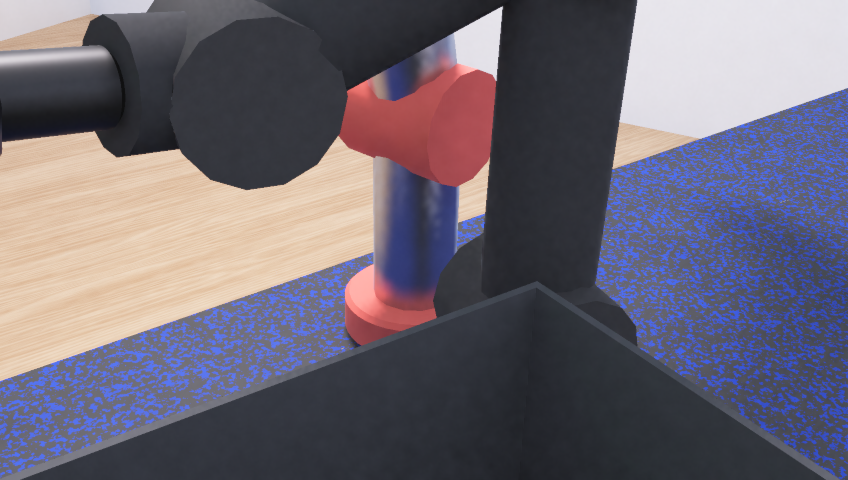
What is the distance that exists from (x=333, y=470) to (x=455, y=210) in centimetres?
36.2

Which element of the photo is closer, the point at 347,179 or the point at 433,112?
the point at 433,112

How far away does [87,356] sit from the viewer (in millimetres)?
781

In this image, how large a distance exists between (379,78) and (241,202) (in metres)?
1.891

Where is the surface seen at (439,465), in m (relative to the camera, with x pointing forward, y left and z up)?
(0.479, -0.008, -0.112)

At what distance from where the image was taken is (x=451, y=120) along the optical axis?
69.7 centimetres

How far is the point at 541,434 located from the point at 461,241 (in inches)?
19.02

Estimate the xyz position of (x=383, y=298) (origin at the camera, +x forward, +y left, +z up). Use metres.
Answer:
(0.796, 0.033, -0.048)

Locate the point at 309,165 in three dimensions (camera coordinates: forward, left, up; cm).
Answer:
(49.7, 5.9, 3.8)

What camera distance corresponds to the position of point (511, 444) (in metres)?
0.507

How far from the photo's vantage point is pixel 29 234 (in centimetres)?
235.3

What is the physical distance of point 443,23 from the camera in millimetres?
477

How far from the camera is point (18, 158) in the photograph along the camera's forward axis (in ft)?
9.011

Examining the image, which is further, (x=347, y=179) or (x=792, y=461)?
(x=347, y=179)

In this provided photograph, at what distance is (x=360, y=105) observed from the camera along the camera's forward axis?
0.720 metres

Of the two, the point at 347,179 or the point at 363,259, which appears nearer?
the point at 363,259

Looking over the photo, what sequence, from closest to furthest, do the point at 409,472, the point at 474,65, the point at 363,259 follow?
the point at 409,472
the point at 363,259
the point at 474,65

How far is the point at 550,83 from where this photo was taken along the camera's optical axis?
488 mm

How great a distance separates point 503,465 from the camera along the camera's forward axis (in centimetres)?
51.1

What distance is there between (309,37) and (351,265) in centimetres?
47.0

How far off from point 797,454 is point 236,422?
218 millimetres

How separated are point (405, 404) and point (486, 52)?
2886 millimetres

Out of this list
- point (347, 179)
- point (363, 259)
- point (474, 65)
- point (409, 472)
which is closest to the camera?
point (409, 472)
